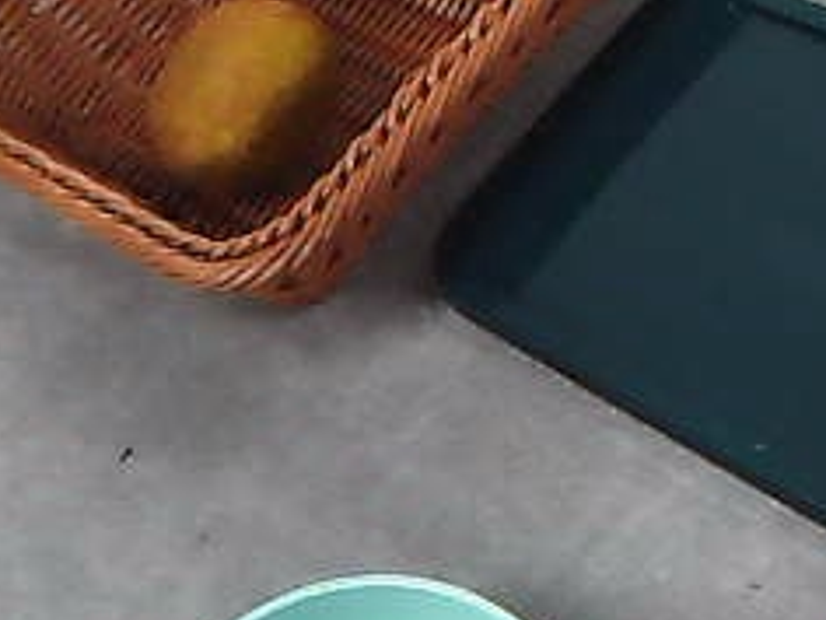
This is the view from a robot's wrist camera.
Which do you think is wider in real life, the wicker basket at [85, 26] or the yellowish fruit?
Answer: The wicker basket
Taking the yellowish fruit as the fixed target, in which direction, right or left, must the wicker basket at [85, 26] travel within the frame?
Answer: Right
